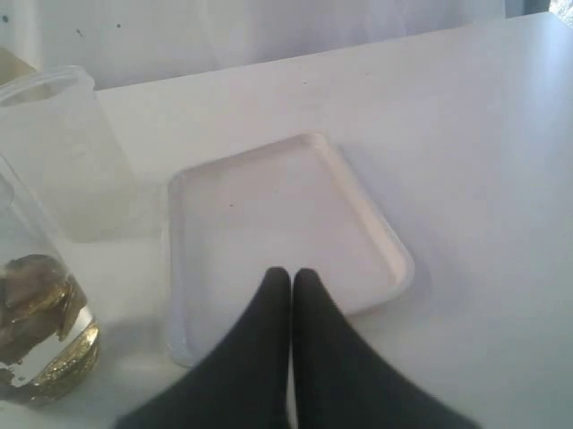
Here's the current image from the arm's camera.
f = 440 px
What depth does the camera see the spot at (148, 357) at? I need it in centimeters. ~32 cm
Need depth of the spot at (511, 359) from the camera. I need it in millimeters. ~277 mm
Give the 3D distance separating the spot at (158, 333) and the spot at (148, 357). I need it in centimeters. ~2 cm
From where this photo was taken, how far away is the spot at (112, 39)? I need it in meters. ~0.64 m
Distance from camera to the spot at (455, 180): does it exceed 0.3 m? yes
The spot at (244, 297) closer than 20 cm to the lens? no
